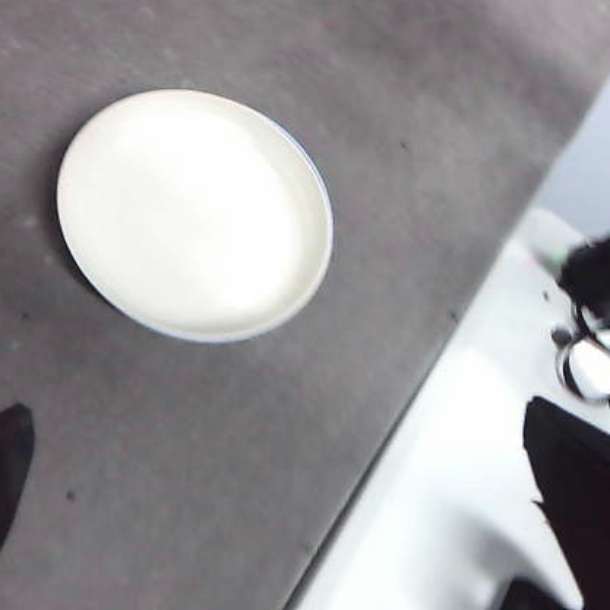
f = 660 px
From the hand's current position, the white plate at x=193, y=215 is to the left.
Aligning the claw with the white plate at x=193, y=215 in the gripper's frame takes 0.068 meters to the left and 0.075 meters down.
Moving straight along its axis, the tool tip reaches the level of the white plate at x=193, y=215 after 0.381 meters.
